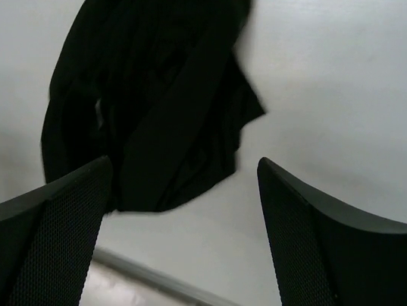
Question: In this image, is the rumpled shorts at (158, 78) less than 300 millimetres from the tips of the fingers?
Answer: Yes

